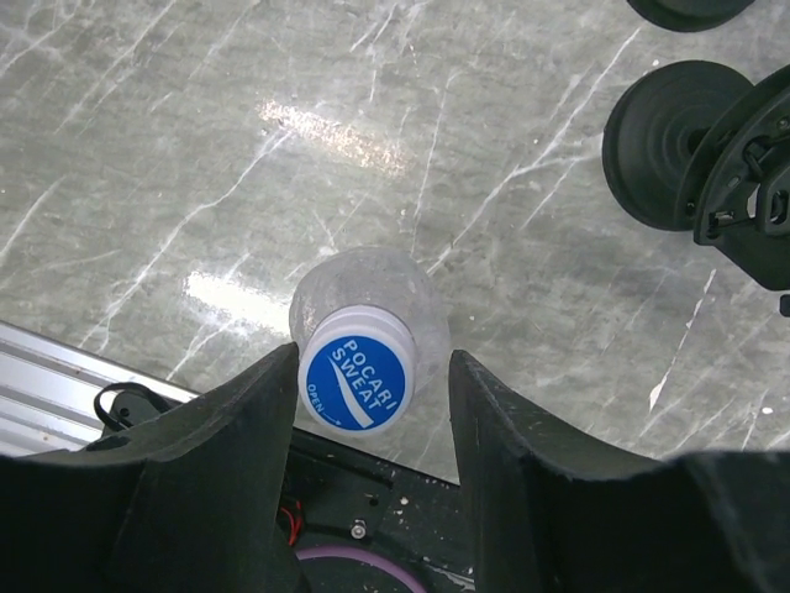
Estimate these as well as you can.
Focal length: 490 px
I need to know whether the white cap located at column 358, row 365 is too wide for fingers that open to 1 cm. Is it? Answer yes or no.

yes

In camera-relative terms, what left/right, up/down and forward/back movement carries the white cap located at column 358, row 365 to the position of the bottle located at column 368, row 318? (in centimetres) Use signs: + is right and down and forward.

[0.2, -1.1, 0.5]

